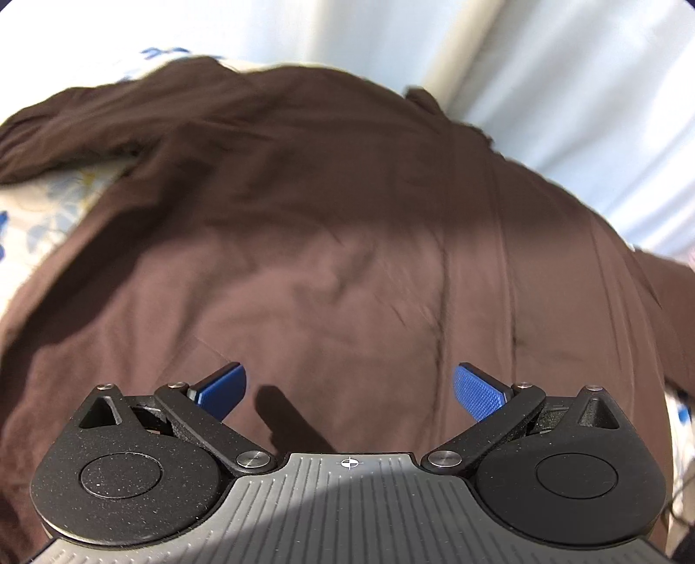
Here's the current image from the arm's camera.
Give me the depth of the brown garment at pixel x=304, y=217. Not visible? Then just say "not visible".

23.3 centimetres.

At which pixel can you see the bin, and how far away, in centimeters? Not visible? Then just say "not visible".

not visible

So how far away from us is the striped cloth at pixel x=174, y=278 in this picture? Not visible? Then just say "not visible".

not visible

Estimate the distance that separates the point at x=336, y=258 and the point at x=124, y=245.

14.8 centimetres.

